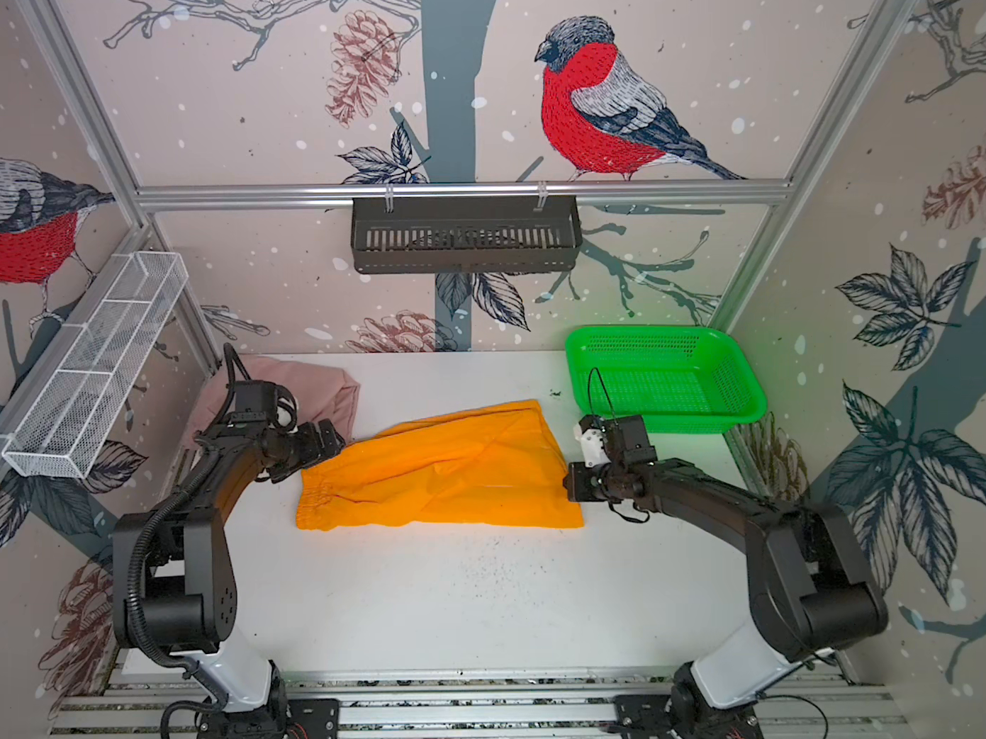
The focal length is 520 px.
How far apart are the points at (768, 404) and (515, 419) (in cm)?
50.0
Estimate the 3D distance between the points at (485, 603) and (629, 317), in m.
0.73
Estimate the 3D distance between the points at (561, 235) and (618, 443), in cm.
41.0
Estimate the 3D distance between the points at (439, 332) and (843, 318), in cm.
75.3
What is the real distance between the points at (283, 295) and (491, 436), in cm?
55.0
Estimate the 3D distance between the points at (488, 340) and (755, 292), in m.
0.57
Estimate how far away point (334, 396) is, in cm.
111.8
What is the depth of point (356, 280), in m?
1.12
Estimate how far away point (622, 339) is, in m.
1.17
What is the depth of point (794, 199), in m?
0.94
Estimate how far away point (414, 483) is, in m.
0.96
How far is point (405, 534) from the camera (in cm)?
93.0
